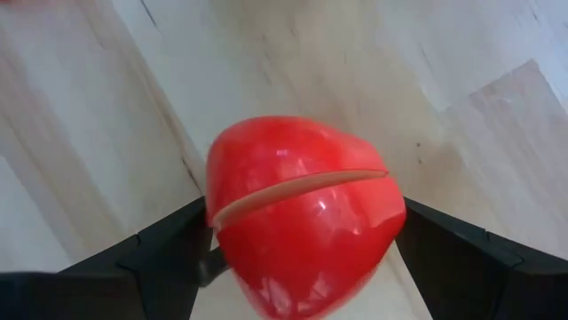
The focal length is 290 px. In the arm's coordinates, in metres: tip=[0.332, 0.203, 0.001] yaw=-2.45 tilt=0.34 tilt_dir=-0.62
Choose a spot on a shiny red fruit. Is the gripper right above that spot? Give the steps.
Shiny red fruit: pixel (302, 226)
Where the gripper would land: (310, 208)
Gap right in the picture ≈ -0.003 m
Gap up in the picture ≈ 0.005 m, after correcting for the viewing angle (in raw pixels, the point is below the landing spot)
Picture right, in the arm's axes = (cos(yaw), sin(yaw)) = (cos(-2.45), sin(-2.45)) = (-0.770, -0.638)
Picture up, in the arm's axes = (-sin(yaw), cos(yaw)) = (0.638, -0.770)
Move = gap right * picture right + gap up * picture up = -0.003 * (-0.770, -0.638) + 0.005 * (0.638, -0.770) = (0.005, -0.002) m
New position = tip + move = (0.332, 0.203) + (0.005, -0.002) = (0.337, 0.201) m
Length of the move = sqrt(0.005^2 + (-0.002)^2) = 0.005 m
Lined up (within 0.02 m)? 0.005 < 0.02, so yes
